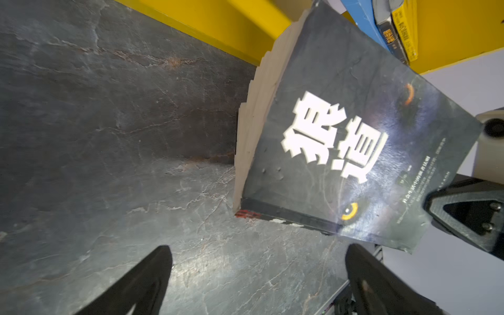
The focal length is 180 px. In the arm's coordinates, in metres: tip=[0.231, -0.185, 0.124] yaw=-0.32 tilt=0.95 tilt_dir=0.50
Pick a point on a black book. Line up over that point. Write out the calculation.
Black book: pixel (354, 139)
Going straight down, the gripper lands at: (173, 226)
Offset right in the picture ≈ 0.071 m
Offset up in the picture ≈ 0.067 m
Picture right, in the arm's axes = (cos(yaw), sin(yaw)) = (cos(-0.32), sin(-0.32)) = (0.949, -0.315)
Picture up, in the arm's axes = (-sin(yaw), cos(yaw)) = (0.315, 0.949)
Move = offset right × picture right + offset up × picture up = 0.071 × (0.949, -0.315) + 0.067 × (0.315, 0.949) = (0.088, 0.041) m
Goal = tip + move = (0.231, -0.185) + (0.088, 0.041) = (0.319, -0.144) m
Length of the move = √(0.088² + 0.041²) = 0.097 m
Already lined up (within 0.02 m)? 0.097 ≥ 0.02, so no
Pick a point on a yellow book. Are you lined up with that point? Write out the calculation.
Yellow book: pixel (403, 12)
Going straight down, the gripper lands at: (173, 226)
Offset right in the picture ≈ 0.177 m
Offset up in the picture ≈ 0.222 m
Picture right, in the arm's axes = (cos(yaw), sin(yaw)) = (cos(-0.32), sin(-0.32)) = (0.949, -0.315)
Picture up, in the arm's axes = (-sin(yaw), cos(yaw)) = (0.315, 0.949)
Move = offset right × picture right + offset up × picture up = 0.177 × (0.949, -0.315) + 0.222 × (0.315, 0.949) = (0.238, 0.155) m
Goal = tip + move = (0.231, -0.185) + (0.238, 0.155) = (0.469, -0.030) m
Length of the move = √(0.238² + 0.155²) = 0.284 m
Lined up (within 0.02 m)? 0.284 ≥ 0.02, so no
